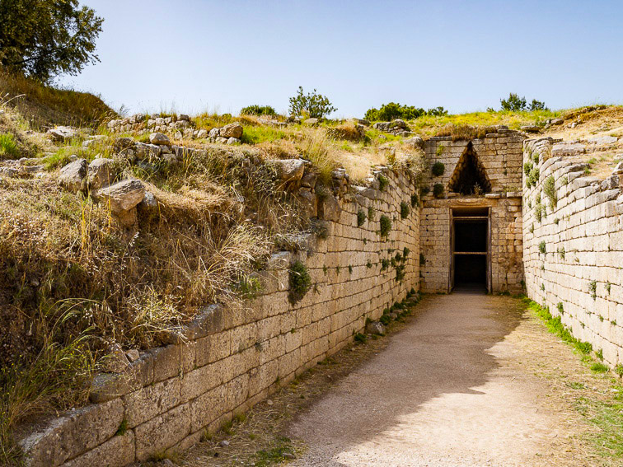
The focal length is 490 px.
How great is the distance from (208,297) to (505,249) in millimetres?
14184

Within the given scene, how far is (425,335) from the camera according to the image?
34.3 feet

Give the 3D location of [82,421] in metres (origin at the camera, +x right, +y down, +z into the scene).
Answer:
(-1.58, 1.30, 3.39)

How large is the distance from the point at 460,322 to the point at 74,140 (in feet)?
30.6

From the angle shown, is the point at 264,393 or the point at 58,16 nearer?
the point at 264,393

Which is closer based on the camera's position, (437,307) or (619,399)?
(619,399)

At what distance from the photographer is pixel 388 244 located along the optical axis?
1241 centimetres

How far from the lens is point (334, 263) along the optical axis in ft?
28.0

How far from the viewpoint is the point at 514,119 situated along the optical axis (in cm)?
1907

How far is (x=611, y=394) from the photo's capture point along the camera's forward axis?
6.52 meters

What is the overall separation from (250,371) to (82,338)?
7.64ft

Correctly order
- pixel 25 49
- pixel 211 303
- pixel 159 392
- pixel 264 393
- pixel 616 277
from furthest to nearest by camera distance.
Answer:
pixel 25 49, pixel 616 277, pixel 264 393, pixel 211 303, pixel 159 392

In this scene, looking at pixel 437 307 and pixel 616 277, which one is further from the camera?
pixel 437 307

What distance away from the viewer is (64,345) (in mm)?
3739

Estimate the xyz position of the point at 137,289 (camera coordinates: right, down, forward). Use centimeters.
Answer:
(-160, 51, 449)

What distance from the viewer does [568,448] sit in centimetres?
483

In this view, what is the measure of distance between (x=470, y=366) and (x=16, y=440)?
678 centimetres

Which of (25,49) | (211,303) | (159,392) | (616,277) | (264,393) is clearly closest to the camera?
(159,392)

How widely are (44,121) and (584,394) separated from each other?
386 inches

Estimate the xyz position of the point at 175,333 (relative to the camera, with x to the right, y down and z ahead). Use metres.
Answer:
(-1.22, 0.90, 4.37)

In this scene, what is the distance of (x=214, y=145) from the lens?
777 centimetres

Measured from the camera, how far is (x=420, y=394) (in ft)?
21.7

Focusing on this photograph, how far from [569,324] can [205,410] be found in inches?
324
